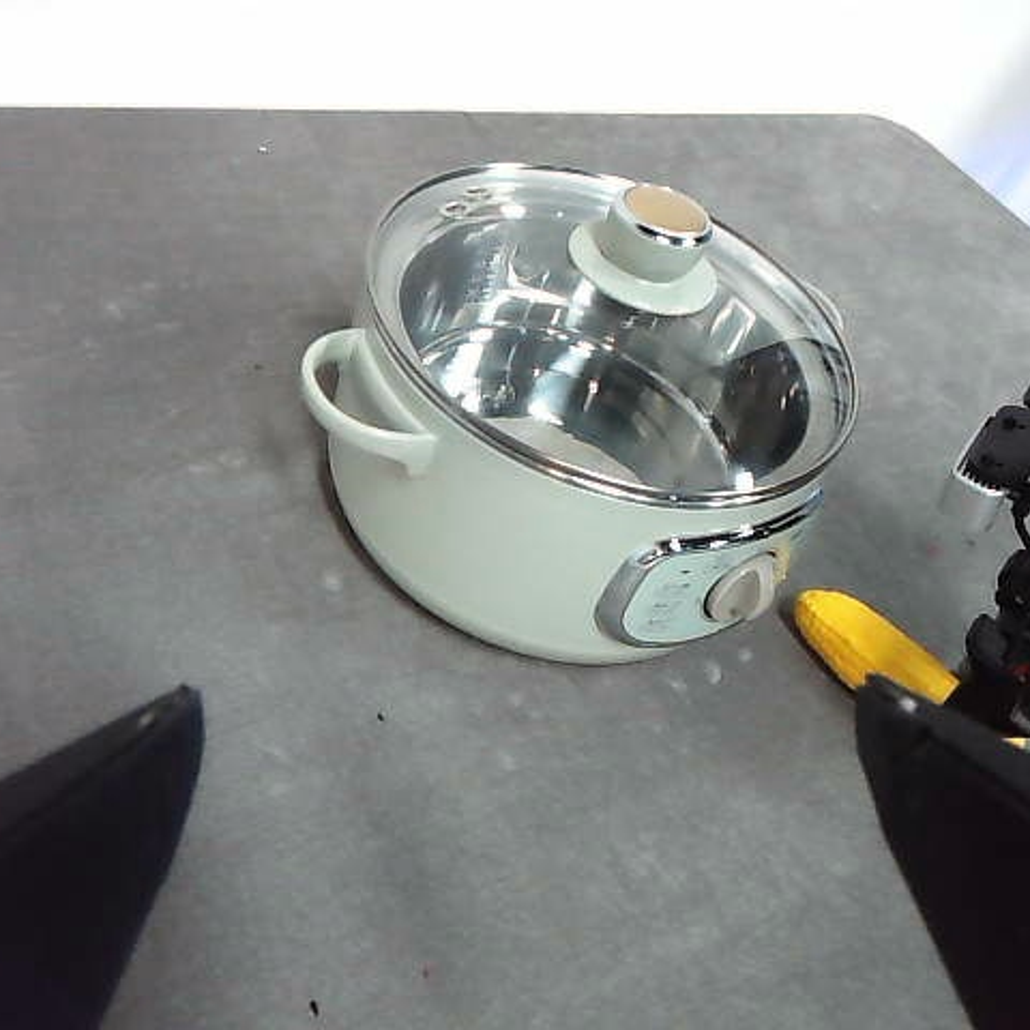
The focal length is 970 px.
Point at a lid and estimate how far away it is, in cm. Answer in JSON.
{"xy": [679, 380], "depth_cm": 56.1}
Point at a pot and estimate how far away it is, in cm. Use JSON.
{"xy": [589, 413], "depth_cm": 57.8}
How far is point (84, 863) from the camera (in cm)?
10.1
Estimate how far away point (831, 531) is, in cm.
61.2
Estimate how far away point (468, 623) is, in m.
0.453
